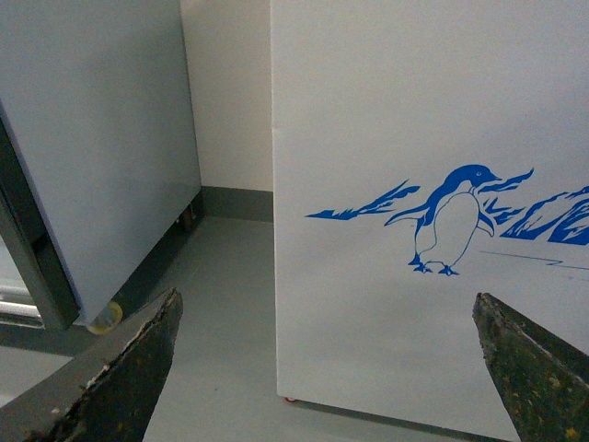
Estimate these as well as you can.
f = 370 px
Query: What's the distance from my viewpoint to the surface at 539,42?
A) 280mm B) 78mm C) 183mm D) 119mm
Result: A
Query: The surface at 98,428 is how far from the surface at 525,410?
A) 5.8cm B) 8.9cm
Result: B
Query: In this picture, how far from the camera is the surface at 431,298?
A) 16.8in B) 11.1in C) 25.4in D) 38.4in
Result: A
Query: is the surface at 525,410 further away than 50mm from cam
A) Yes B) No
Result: A
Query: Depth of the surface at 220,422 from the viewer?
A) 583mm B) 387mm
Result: A
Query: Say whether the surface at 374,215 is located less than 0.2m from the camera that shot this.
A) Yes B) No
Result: B
